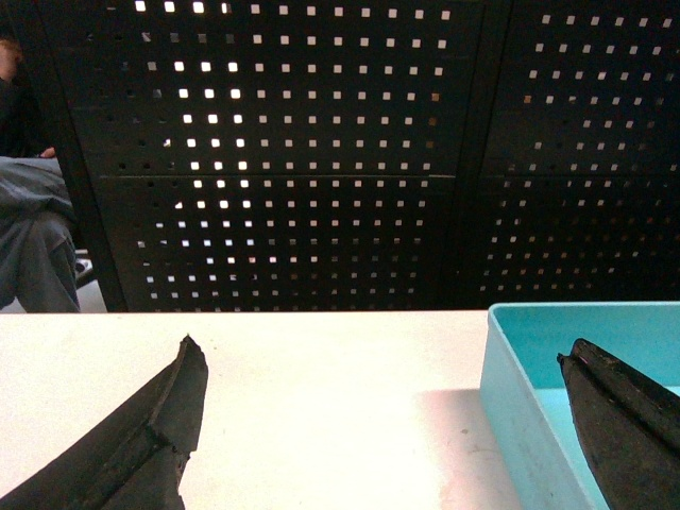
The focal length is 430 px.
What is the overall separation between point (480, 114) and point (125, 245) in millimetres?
627

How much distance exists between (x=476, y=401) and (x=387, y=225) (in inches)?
16.00

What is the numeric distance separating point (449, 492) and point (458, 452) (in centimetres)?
3.8

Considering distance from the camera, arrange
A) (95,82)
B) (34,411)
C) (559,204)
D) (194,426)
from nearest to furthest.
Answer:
(194,426)
(34,411)
(95,82)
(559,204)

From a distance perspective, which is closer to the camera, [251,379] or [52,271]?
[251,379]

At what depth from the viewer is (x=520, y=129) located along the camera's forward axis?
2.276ft

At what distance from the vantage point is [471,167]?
72.0cm

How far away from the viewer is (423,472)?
1.153ft

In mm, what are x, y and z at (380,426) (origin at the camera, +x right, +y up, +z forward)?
(28, -146, 388)

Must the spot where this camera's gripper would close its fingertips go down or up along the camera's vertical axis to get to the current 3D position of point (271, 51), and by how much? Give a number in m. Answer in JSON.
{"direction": "up", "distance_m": 0.321}

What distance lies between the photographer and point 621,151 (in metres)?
0.733

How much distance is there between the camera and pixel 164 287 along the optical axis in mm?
785

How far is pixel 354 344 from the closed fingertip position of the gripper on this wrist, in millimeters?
386

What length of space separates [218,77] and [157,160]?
164mm

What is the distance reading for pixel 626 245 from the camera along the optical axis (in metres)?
0.835

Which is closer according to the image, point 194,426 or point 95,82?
point 194,426

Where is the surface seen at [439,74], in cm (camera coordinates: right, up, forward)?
(13.2, 28.3, 63.4)

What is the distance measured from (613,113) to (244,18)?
58.9cm

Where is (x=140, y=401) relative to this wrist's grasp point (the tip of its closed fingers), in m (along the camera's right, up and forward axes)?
(-0.046, -0.002, -0.023)

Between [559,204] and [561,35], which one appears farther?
[559,204]

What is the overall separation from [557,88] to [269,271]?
0.564 meters

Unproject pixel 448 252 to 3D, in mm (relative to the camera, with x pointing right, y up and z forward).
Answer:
(184, 25, 803)

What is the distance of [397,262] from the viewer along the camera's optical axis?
805 millimetres

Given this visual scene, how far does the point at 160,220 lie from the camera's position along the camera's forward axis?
71.8cm

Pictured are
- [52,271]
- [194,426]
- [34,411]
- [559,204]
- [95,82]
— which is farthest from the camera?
[52,271]

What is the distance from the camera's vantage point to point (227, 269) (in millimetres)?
778

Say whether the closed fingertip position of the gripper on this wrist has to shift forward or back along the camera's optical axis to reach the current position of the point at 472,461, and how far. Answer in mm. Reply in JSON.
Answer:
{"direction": "forward", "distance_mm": 260}
